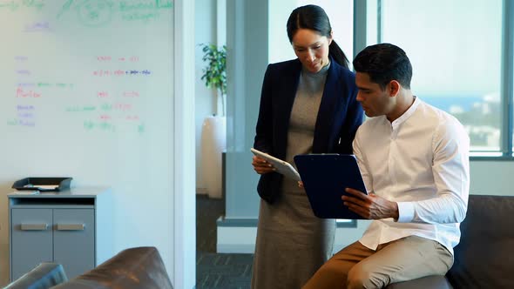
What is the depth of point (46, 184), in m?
4.047
